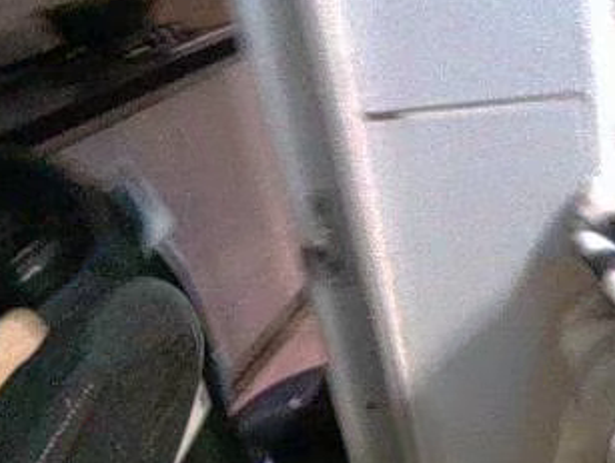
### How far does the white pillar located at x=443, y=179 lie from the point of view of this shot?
The camera is 45 cm from the white pillar located at x=443, y=179.

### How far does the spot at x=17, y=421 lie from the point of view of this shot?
The camera is 7 cm from the spot at x=17, y=421.

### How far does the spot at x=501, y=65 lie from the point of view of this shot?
The camera is 41 cm from the spot at x=501, y=65.

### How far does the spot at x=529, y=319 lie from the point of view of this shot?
The camera is 46 cm from the spot at x=529, y=319.

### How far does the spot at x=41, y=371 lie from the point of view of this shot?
The camera is 8 cm from the spot at x=41, y=371.

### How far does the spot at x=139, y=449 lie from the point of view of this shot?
The camera is 9 cm from the spot at x=139, y=449.

